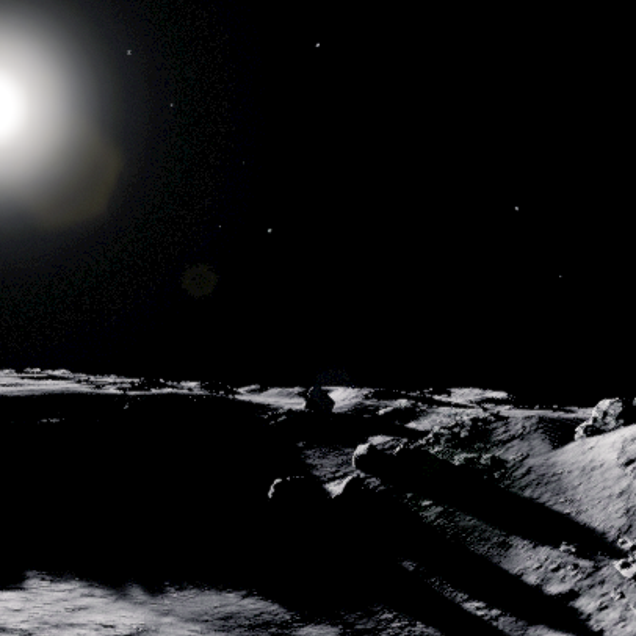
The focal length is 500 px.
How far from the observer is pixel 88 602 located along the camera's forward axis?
827 inches

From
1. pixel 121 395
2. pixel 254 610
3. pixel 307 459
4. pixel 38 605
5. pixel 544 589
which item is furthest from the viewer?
pixel 121 395

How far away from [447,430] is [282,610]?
25285mm

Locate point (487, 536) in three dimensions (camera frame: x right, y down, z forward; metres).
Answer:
(9.39, 12.61, 29.71)

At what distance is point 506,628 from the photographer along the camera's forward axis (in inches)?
888

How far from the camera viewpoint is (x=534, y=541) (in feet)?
94.3

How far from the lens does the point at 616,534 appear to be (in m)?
27.9

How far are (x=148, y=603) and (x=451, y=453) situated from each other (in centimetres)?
2609

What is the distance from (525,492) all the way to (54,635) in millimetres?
27940

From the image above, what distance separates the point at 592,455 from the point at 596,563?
11.0 metres

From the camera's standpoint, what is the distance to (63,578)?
23006 millimetres

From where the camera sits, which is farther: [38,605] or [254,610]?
[254,610]

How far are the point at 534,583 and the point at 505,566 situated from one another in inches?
68.8

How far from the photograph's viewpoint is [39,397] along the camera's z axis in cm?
5229

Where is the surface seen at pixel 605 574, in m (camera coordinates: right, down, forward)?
(13.33, 12.28, 25.39)

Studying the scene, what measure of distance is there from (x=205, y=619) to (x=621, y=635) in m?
17.0

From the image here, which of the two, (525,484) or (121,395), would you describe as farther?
(121,395)

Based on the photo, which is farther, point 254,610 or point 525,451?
point 525,451

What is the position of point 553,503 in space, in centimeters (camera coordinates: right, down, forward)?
(1380, 1132, 3186)

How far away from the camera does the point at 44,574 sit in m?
23.2

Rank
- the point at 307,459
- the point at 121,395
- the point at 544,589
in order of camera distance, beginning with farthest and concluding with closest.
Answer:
1. the point at 121,395
2. the point at 307,459
3. the point at 544,589

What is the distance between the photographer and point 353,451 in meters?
44.3

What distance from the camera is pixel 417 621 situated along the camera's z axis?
23045 millimetres
